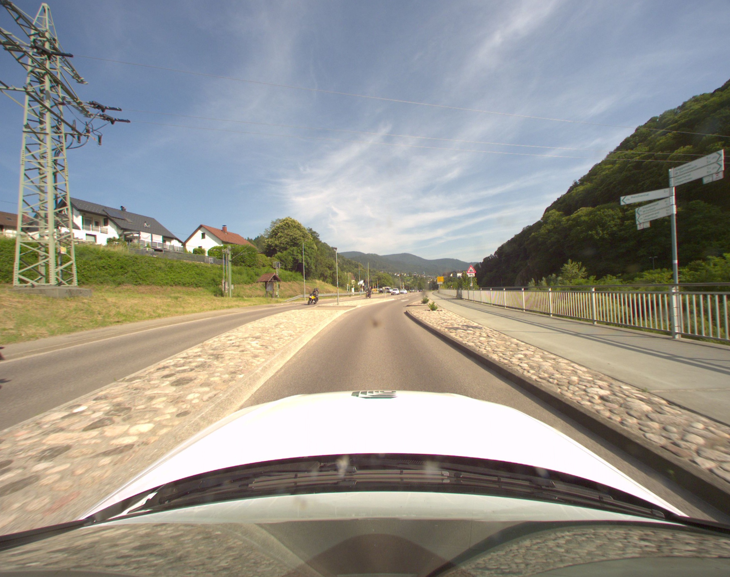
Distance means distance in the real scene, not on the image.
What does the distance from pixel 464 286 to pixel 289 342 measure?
26.8 meters

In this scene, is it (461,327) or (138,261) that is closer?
(461,327)

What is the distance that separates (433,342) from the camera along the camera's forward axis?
7.55m

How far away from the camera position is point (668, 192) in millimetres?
6273

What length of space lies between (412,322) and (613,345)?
7.65 m

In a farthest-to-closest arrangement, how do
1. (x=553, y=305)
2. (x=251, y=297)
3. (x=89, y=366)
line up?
(x=251, y=297) > (x=553, y=305) > (x=89, y=366)

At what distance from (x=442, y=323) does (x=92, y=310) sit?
50.6 ft

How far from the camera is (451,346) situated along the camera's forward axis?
22.5 ft

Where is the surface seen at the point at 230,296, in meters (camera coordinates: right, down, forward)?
(-19.20, 1.34, 37.54)

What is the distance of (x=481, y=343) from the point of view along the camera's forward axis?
636 centimetres

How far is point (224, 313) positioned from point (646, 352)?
22146 millimetres

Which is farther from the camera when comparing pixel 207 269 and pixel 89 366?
pixel 207 269

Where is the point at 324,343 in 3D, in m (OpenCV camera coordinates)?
(-1.26, 1.54, 7.58)

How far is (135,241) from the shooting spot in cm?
4531

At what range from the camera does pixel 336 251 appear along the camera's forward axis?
24.6 meters

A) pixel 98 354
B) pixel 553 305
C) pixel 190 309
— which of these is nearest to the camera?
pixel 98 354

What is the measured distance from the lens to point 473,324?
32.9 ft

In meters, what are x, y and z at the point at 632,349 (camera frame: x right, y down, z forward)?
(4.92, 1.16, 5.14)

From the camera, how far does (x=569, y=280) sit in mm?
75612

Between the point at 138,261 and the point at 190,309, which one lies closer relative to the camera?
the point at 190,309

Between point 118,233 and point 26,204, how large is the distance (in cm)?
4331

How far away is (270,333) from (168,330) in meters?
6.06

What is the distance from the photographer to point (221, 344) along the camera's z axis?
6291 millimetres
